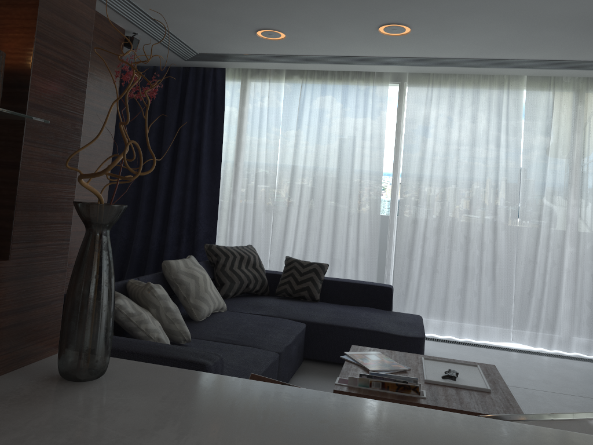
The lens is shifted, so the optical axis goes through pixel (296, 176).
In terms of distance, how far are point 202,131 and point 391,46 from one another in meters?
2.24

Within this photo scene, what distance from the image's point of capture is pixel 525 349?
186 inches

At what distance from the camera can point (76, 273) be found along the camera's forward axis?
155 inches

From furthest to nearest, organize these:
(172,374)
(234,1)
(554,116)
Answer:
(554,116)
(234,1)
(172,374)

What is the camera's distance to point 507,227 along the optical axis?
4848mm

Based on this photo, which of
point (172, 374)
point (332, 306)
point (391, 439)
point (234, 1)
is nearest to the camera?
point (391, 439)

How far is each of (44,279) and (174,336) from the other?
72.6 inches

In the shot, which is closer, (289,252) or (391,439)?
(391,439)

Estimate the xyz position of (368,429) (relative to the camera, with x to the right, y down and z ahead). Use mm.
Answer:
(123, 429, 871)

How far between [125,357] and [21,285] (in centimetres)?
115

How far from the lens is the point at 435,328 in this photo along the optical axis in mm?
4938

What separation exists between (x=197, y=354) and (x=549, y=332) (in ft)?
12.7

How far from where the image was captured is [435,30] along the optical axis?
391 centimetres

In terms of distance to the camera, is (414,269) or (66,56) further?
(414,269)

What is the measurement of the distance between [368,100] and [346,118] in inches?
11.2

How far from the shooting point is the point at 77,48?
44.2 inches

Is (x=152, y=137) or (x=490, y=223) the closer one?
(x=490, y=223)

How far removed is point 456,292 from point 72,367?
4135 millimetres

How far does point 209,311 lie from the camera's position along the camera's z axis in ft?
11.3

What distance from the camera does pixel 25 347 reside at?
1.03m

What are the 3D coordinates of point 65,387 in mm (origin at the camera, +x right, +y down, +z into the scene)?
(-423, 387, 939)

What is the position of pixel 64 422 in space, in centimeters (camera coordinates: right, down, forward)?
(-36, 38, 80)

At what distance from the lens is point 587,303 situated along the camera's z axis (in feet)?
15.3
